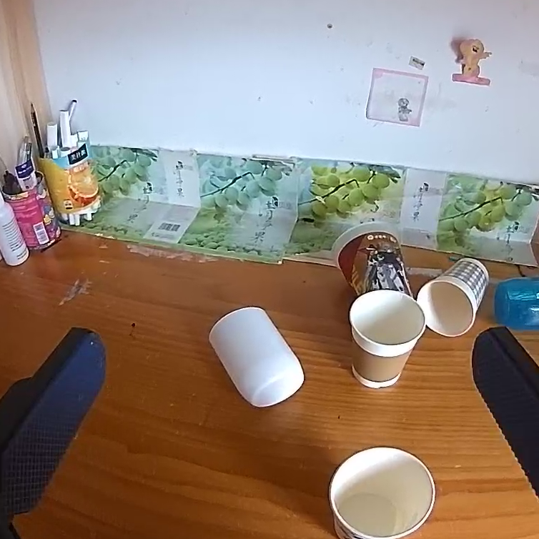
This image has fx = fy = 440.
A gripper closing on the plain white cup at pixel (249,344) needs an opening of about 6 cm.
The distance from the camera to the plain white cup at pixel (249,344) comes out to 40 cm.
